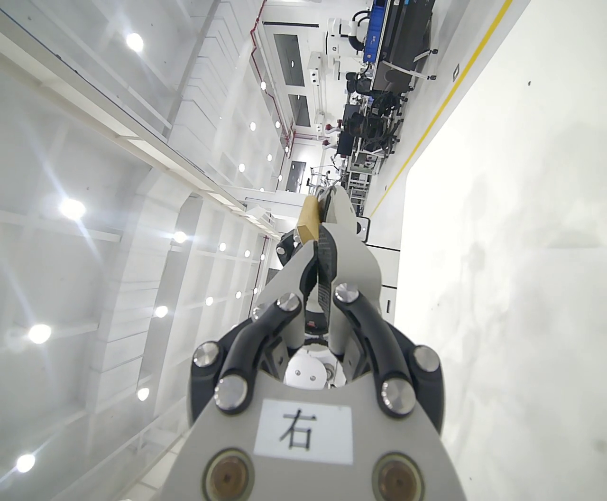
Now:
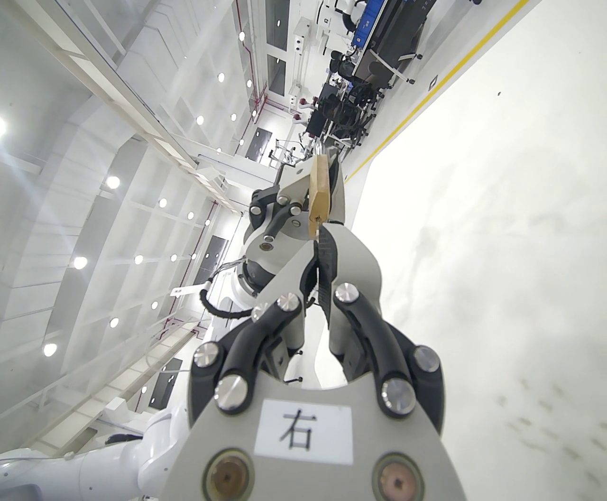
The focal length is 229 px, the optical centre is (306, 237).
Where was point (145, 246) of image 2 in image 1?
[213, 288]
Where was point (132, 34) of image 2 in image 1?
[174, 109]
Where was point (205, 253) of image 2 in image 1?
[264, 285]
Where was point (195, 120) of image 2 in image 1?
[237, 169]
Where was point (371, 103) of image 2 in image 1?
[395, 109]
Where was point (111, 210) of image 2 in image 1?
[181, 261]
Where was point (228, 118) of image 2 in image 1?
[265, 159]
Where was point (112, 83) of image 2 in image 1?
[166, 156]
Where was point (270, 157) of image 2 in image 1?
[308, 185]
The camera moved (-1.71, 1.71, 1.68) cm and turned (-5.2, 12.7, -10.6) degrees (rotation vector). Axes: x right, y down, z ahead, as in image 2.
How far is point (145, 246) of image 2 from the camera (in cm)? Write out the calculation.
In image 1: (213, 288)
Lens distortion: too large to triangulate
Depth: about 449.4 cm
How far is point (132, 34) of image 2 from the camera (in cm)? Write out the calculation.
In image 1: (174, 109)
Lens distortion: too large to triangulate
Depth: about 270.5 cm
